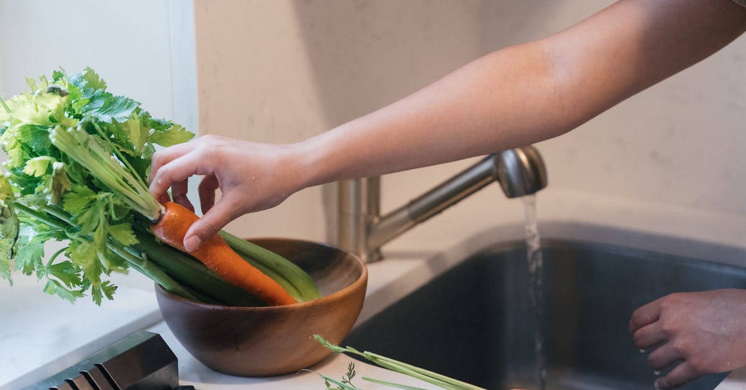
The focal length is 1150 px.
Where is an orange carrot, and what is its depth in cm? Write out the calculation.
Location: (217, 255)
Edge pixels: (161, 216), (291, 303)
Apparent size = √((291 - 161)² + (303 - 216)²) = 156 px
Physical size ≈ 13.3 cm
Depth = focal length × physical size / apparent size = 1150 × 13.3 / 156 = 98.0 cm
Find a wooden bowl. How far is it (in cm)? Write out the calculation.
Location: (273, 323)
Edge pixels: (184, 348), (366, 285)
Apparent size = √((366 - 184)² + (348 - 285)²) = 193 px
Physical size ≈ 16.5 cm
Depth = focal length × physical size / apparent size = 1150 × 16.5 / 193 = 98.3 cm
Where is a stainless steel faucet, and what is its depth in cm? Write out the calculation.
Location: (434, 201)
Edge pixels: (339, 227), (543, 162)
Apparent size = √((543 - 339)² + (227 - 162)²) = 214 px
Physical size ≈ 25.2 cm
Depth = focal length × physical size / apparent size = 1150 × 25.2 / 214 = 135.4 cm
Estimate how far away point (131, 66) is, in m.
1.15
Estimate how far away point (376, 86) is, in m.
1.48
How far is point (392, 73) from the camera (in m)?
1.51
